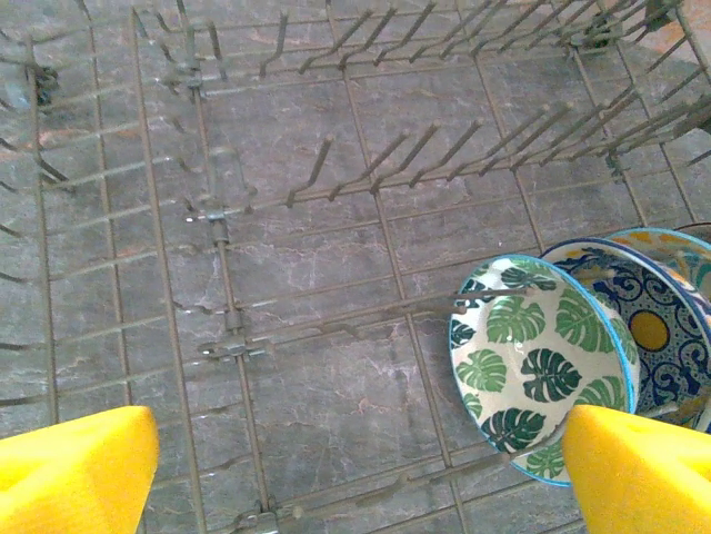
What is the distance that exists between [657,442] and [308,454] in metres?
0.244

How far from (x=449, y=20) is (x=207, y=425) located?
398mm

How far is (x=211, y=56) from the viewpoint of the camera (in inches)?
13.93

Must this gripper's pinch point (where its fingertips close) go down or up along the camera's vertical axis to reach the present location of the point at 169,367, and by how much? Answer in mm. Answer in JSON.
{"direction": "down", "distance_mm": 20}

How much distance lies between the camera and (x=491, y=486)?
0.955 ft

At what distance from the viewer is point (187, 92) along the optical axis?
343 mm

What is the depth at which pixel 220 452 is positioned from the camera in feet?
0.901

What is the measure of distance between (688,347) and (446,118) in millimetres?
243

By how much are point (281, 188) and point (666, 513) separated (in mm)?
303

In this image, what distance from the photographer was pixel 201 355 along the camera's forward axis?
28.9 centimetres

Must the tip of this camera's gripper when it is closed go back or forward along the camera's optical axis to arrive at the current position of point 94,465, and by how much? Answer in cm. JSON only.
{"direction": "back", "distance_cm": 2.0}

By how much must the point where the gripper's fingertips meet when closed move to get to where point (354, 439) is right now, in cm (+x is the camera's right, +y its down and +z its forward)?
(-0.4, 8.2, 19.4)

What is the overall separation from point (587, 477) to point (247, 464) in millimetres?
238

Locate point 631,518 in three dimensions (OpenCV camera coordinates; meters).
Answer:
(0.046, 0.043, 0.072)

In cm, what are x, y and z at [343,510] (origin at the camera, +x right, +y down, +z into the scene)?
(-1.0, 15.7, 27.5)

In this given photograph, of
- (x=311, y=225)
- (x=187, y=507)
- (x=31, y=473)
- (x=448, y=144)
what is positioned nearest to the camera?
(x=31, y=473)

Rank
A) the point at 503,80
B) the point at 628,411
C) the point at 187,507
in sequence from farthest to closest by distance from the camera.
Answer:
the point at 503,80 > the point at 187,507 > the point at 628,411

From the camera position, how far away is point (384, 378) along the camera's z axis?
302 mm

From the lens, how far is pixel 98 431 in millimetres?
78

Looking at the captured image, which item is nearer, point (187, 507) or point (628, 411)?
point (628, 411)

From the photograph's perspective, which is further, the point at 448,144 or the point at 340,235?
the point at 448,144

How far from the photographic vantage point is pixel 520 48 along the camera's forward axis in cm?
40.6

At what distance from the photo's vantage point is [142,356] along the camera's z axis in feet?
0.932

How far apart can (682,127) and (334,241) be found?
0.912ft

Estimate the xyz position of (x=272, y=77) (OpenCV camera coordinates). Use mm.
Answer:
(-73, -154, 360)

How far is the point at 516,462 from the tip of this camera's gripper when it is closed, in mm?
194

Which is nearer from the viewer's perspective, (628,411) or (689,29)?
(628,411)
